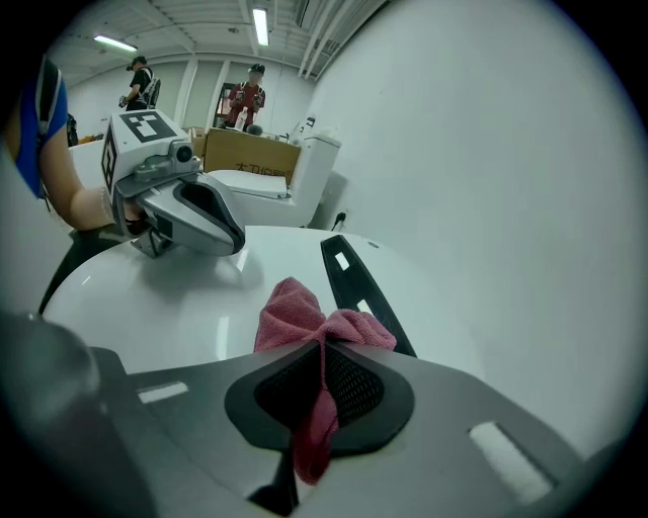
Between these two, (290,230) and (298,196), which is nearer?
(290,230)

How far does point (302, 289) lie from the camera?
131 mm

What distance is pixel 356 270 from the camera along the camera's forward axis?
7.92 inches

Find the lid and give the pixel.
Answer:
(182, 314)

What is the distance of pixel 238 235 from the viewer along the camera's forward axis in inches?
5.03

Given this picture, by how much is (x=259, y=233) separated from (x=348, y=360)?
0.787ft

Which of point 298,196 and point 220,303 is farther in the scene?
point 298,196

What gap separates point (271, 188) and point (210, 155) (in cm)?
61.6

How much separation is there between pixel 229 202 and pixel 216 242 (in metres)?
0.057

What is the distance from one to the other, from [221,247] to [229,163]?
1094 mm

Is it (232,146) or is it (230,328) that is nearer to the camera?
(230,328)

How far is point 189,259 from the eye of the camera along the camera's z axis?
0.553 ft

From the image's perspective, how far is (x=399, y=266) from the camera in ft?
0.842

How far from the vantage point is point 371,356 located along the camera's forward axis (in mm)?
76

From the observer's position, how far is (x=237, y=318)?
0.434 ft

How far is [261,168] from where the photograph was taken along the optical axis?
0.906m

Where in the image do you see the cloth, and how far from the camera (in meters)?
(301, 316), 0.118 meters

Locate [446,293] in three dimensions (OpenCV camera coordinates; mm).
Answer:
(245, 64, 260)

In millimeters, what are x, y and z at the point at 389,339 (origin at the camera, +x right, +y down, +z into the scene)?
(49, 59, 105)
